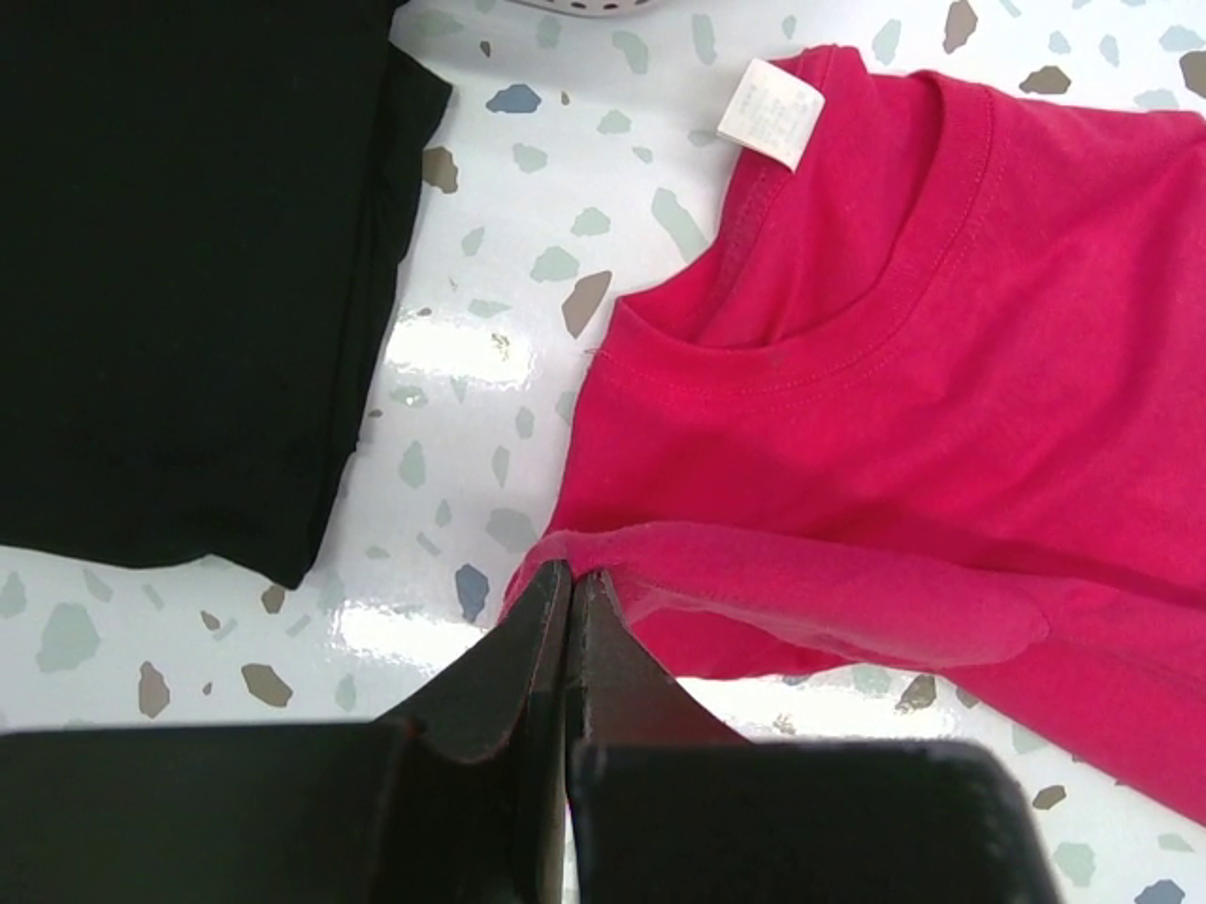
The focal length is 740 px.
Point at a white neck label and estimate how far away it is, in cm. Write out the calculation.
Position in the image: (773, 112)
Endpoints: (733, 93), (811, 132)
Apparent span = sqrt((811 - 733)^2 + (132 - 93)^2) = 87 px
Physical span: about 2.9 cm
Distance = focal length * physical span / apparent span = 740 * 2.9 / 87 = 24.7 cm
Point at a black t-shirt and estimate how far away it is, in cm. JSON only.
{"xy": [172, 283], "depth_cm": 24.7}
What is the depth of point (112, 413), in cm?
24.8
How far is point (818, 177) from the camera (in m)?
0.253
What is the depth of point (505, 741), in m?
0.065
